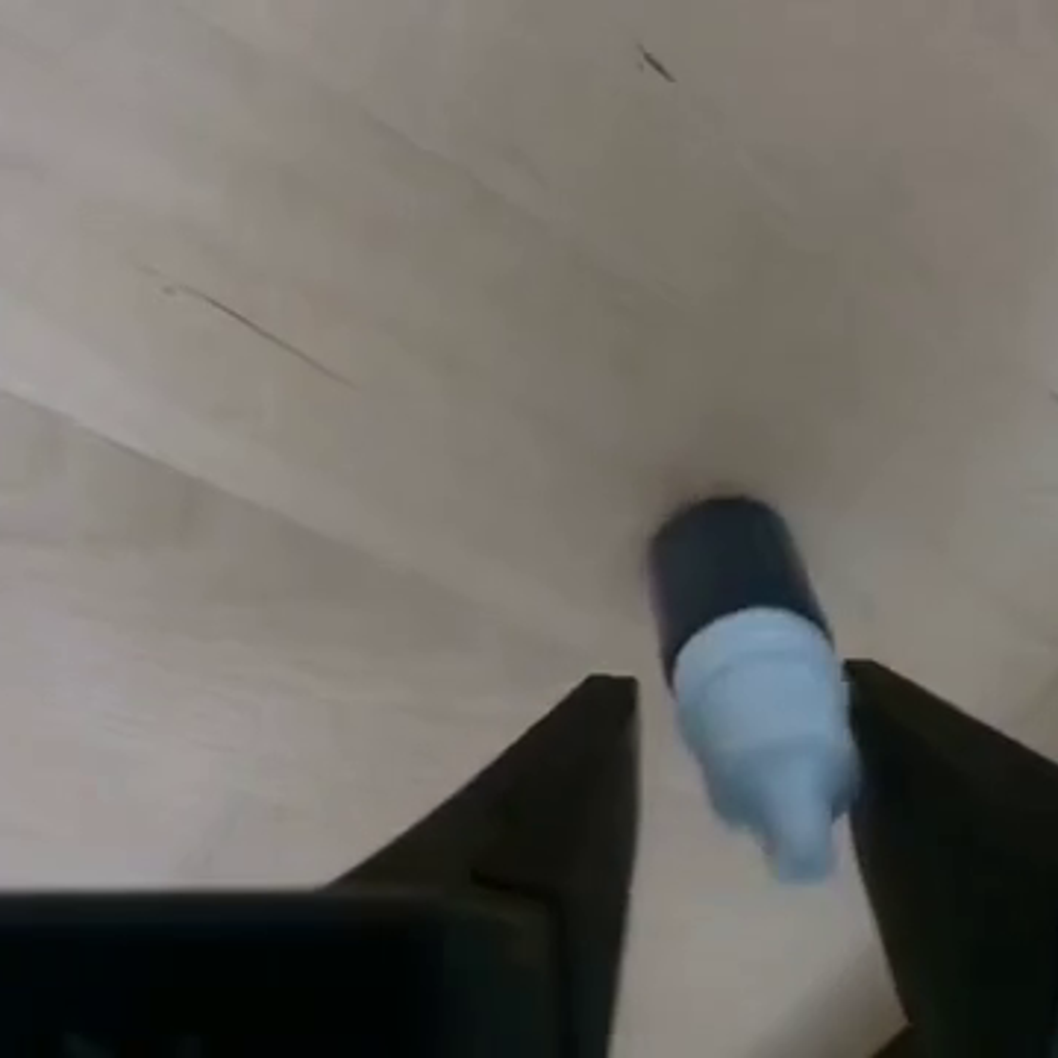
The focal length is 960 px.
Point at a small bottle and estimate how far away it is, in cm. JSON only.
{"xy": [750, 659], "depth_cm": 9.6}
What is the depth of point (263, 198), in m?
0.101
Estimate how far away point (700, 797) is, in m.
0.151
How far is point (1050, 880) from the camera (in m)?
0.062
